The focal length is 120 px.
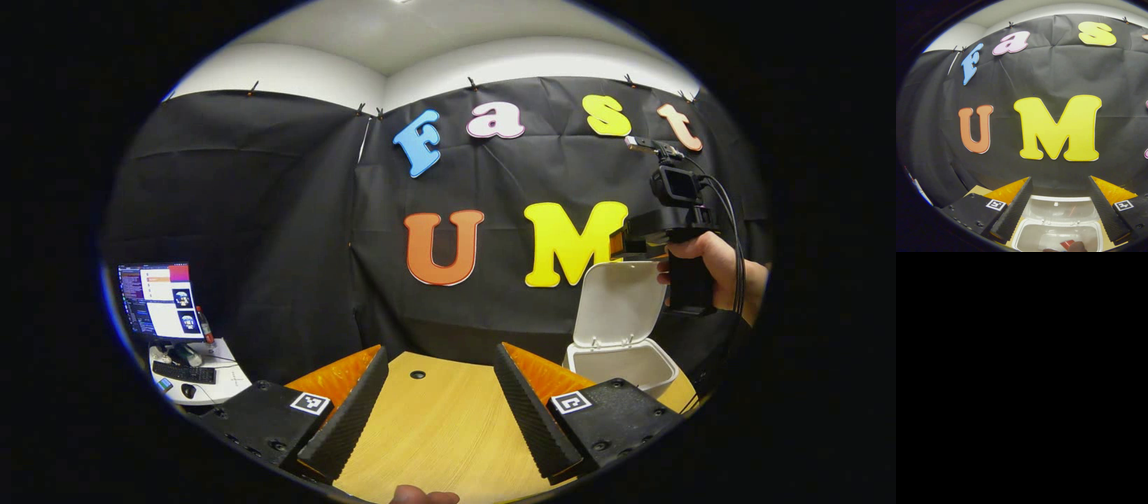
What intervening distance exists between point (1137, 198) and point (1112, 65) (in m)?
0.516

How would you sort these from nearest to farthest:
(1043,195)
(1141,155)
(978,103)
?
(1141,155) < (1043,195) < (978,103)

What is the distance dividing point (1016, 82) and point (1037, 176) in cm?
49.5

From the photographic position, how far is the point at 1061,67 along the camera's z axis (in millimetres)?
387

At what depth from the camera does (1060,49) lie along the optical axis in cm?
37.9

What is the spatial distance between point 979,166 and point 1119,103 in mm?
823

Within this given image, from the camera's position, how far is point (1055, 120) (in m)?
0.412

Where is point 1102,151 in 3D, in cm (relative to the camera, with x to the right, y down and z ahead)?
(30.2, 11.5, 33.5)

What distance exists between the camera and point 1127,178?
27.7 centimetres

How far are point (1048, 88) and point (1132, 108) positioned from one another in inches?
13.97

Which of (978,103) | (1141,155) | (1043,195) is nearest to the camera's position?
(1141,155)

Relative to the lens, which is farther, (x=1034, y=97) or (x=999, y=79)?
(x=999, y=79)

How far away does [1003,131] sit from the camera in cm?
52.3

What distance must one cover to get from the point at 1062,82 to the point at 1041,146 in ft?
1.015

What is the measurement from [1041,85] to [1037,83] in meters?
0.022

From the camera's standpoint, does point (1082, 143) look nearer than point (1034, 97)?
Yes

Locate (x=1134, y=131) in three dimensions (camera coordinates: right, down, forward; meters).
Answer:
(0.416, 0.018, 0.260)

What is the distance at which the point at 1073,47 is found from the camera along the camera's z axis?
35.1 centimetres

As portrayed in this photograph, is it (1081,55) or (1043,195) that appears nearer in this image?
(1081,55)

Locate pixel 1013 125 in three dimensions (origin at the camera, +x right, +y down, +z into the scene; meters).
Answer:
(-0.036, -0.003, 0.495)

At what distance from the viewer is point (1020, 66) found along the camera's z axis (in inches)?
18.36

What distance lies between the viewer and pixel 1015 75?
48.2cm

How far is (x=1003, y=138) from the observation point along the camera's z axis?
52.5cm
